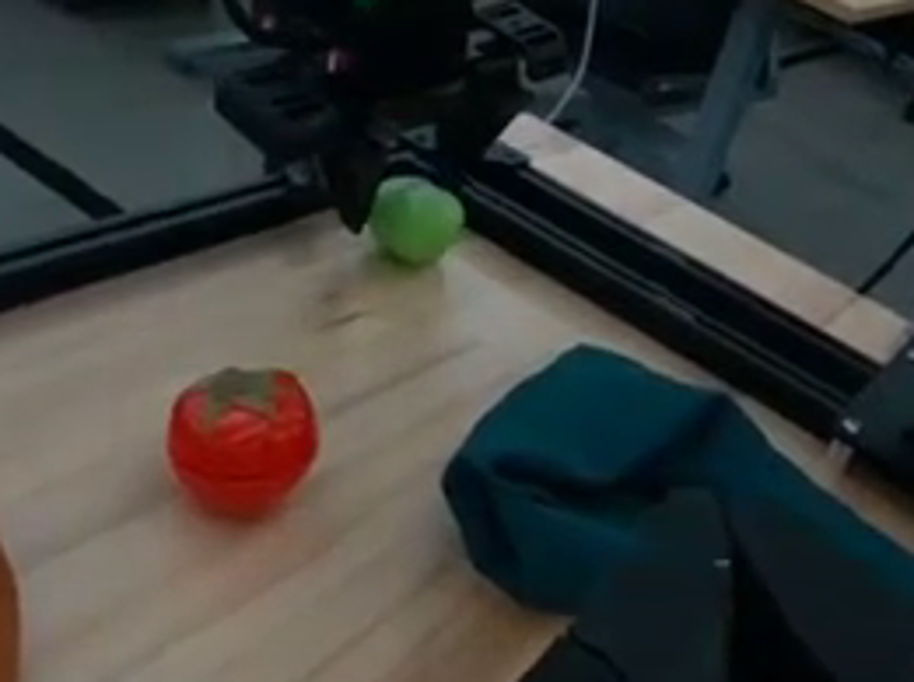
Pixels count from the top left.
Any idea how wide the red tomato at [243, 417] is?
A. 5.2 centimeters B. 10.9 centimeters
A
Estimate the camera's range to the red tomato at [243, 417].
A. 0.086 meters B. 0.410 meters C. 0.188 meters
B
